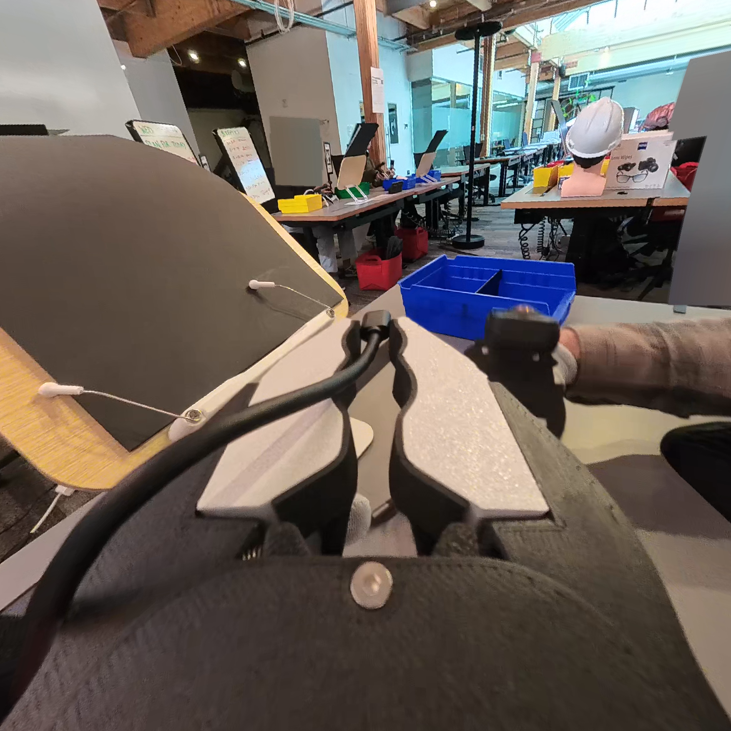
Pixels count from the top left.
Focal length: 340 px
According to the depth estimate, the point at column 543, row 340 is 0.20 m from the camera.
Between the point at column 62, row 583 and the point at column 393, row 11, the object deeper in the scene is the point at column 393, row 11.
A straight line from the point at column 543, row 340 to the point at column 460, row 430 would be 0.16 m long.
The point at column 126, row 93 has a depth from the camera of 3.58 m.
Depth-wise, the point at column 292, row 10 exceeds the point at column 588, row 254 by 1.66 m.
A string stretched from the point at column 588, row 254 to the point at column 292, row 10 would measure 4.81 m.
